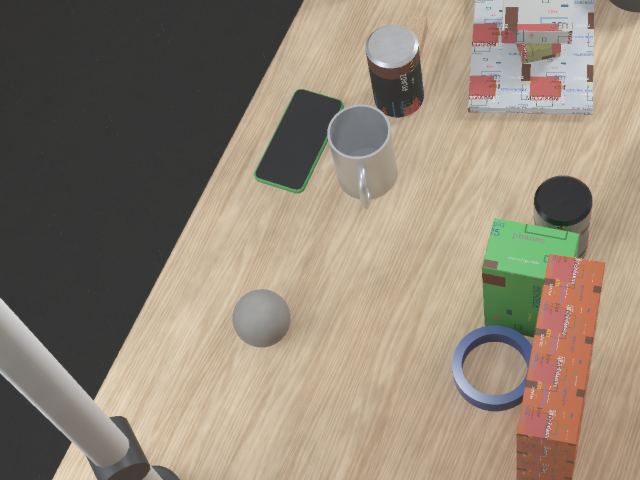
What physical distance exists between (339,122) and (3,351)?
26.48 inches

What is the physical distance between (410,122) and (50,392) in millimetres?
725

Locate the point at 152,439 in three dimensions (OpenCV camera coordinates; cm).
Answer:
(-19.9, 23.7, 152.1)

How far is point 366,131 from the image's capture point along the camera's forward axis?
5.325 feet

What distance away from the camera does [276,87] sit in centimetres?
172.7

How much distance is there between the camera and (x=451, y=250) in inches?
62.23

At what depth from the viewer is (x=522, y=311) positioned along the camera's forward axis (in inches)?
57.30

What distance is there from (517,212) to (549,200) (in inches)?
5.38

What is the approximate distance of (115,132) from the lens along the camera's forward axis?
2.60 metres

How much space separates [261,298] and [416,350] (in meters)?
0.20

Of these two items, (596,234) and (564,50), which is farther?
(564,50)

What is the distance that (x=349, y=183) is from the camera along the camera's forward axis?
63.08 inches

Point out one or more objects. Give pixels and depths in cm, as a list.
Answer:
- ball (261, 318): 150.0 cm

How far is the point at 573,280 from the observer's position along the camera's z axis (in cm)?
123.9

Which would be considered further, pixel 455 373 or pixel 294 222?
pixel 294 222

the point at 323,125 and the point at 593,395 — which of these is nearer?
the point at 593,395

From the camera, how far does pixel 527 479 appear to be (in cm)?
129.6

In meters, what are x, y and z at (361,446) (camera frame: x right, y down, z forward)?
(0.048, 0.239, 1.482)
